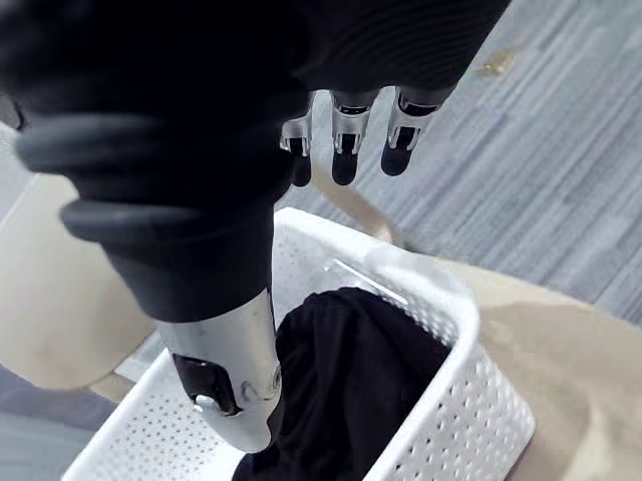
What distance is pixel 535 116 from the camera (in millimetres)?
785

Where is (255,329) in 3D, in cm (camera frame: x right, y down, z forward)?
(-1.2, 1.6, 6.3)

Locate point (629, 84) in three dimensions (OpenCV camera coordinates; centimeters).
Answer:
(69.7, -36.9, 64.2)

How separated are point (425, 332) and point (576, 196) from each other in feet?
2.135

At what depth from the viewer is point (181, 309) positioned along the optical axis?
2.15 inches

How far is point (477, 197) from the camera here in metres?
0.792

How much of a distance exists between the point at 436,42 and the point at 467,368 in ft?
0.353

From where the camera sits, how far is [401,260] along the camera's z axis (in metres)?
0.176

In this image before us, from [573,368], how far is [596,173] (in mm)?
653

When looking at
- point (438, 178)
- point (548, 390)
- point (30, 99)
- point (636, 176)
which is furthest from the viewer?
point (438, 178)

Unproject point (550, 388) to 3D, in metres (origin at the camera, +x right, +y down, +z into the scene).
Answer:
(0.141, 0.081, 0.178)

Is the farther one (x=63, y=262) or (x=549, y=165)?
(x=549, y=165)

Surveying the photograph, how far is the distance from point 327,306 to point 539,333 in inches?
5.88

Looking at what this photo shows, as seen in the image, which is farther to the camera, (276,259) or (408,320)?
(276,259)

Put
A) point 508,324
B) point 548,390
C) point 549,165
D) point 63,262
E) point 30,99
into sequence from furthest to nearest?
point 549,165 > point 63,262 > point 508,324 > point 548,390 > point 30,99

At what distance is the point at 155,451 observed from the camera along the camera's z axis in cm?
30.1

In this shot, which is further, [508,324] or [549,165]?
[549,165]

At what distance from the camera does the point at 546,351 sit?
0.188m

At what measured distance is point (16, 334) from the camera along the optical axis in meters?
0.296

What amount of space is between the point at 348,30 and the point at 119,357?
0.372 metres

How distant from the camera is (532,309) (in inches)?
8.03

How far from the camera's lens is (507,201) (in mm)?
725

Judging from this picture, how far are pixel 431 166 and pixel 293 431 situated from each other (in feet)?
3.111
